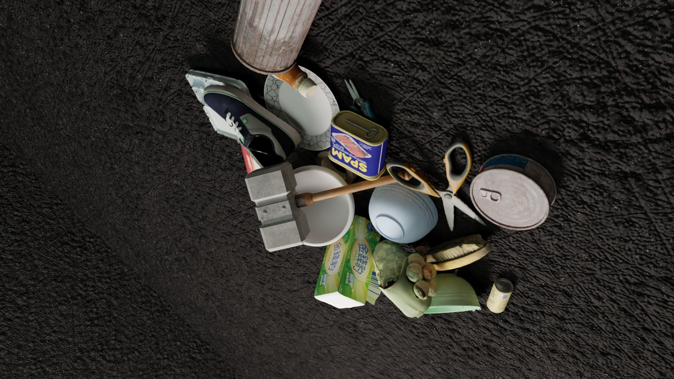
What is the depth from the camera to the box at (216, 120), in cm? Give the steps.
Edges: (185, 77), (249, 90)
Physical size across the view: about 15.0 cm
Size in the image = sqrt((249 - 185)^2 + (90 - 77)^2) = 65 px
Focal length: about 480 px
Distance = focal length * physical size / size in the image = 480 * 15.0 / 65 = 110.8 cm
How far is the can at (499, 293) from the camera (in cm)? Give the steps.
Edges: (506, 278), (492, 312)
Physical size across the view: about 7.6 cm
Size in the image = sqrt((506 - 492)^2 + (312 - 278)^2) = 37 px
Distance = focal length * physical size / size in the image = 480 * 7.6 / 37 = 98.6 cm
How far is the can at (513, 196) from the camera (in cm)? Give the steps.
Edges: (469, 191), (556, 191)
Physical size across the view: about 14.5 cm
Size in the image = 556 - 469 = 87 px
Distance = focal length * physical size / size in the image = 480 * 14.5 / 87 = 80.0 cm
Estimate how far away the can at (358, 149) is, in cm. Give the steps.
Edges: (358, 114), (358, 176)
Physical size across the view: about 11.5 cm
Size in the image = 176 - 114 = 62 px
Distance = focal length * physical size / size in the image = 480 * 11.5 / 62 = 89.0 cm
